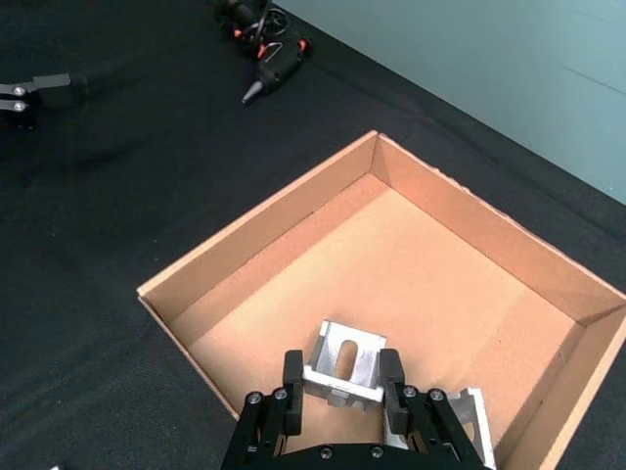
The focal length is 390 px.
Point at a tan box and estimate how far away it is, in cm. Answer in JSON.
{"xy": [375, 244], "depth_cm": 28.0}
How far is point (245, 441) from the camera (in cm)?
11.8
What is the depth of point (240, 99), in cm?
37.3
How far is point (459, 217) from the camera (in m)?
0.279
